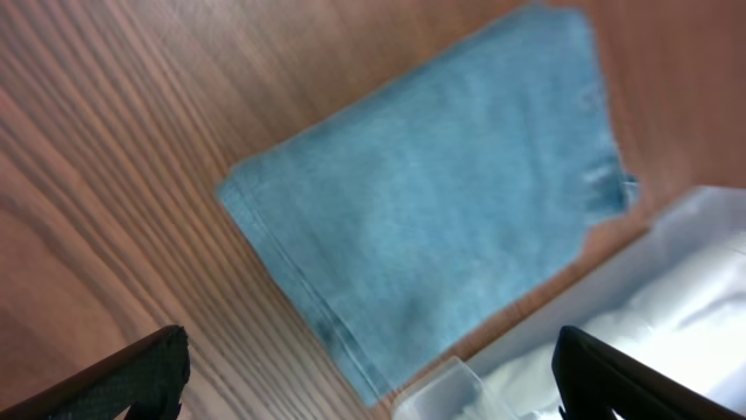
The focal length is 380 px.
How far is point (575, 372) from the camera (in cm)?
8.5
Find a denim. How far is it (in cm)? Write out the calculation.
Position in the image: (423, 205)
Opposite edges: (288, 296), (603, 86)
Size in the image = √((603 − 288)² + (296 − 86)²) = 379 px
True size ≈ 21.7 cm
Distance from the camera = focal length × true size ÷ size in the image = 380 × 21.7 ÷ 379 = 21.8 cm
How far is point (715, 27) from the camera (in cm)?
28.7
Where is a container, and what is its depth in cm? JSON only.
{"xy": [705, 217], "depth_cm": 33.9}
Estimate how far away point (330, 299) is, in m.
0.21
